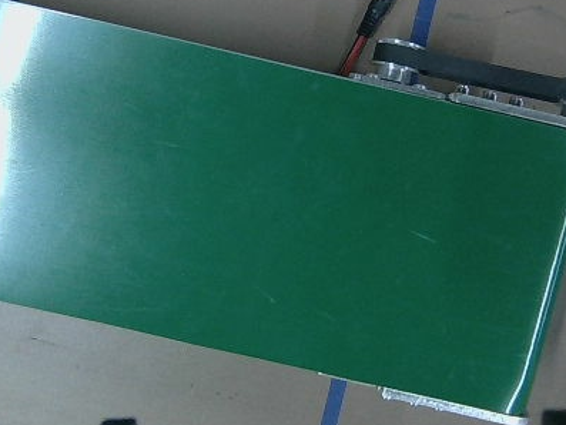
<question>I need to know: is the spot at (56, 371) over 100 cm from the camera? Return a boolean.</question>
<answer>false</answer>
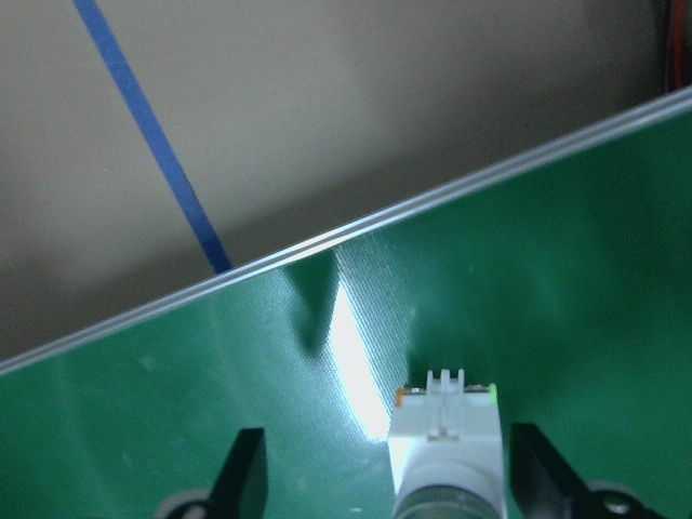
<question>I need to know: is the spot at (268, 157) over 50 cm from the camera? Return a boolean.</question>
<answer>false</answer>
